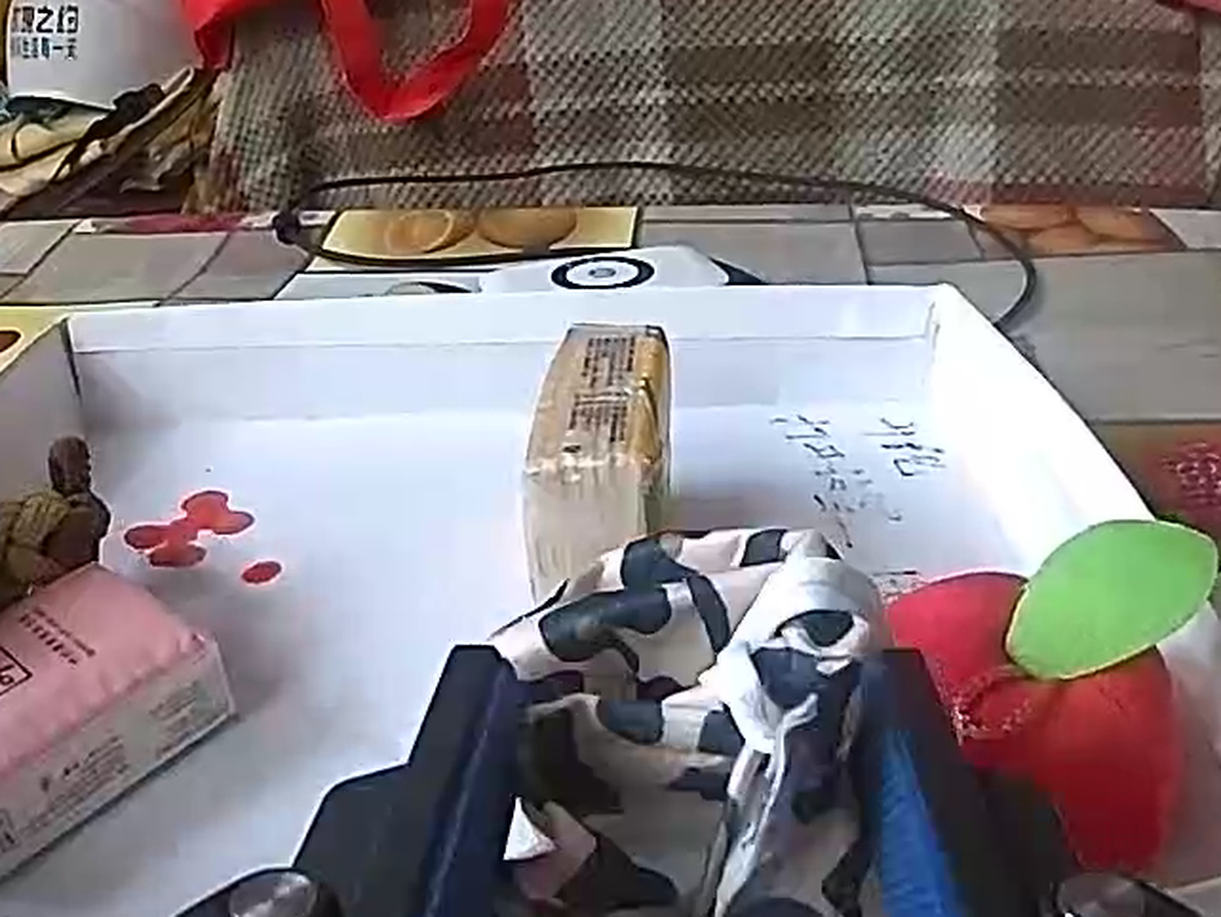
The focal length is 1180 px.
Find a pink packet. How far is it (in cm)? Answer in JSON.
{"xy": [46, 733], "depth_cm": 19.1}
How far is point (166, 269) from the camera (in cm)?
53.3
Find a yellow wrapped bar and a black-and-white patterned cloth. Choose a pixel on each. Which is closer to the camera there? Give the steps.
Yellow wrapped bar: at (596, 449), depth ~ 24.4 cm
Black-and-white patterned cloth: at (700, 763), depth ~ 11.2 cm
Comparison: 11.2 < 24.4
Answer: black-and-white patterned cloth
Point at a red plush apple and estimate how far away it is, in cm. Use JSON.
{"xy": [1060, 706], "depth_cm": 17.9}
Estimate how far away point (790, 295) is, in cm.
36.8
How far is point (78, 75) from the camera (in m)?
0.759
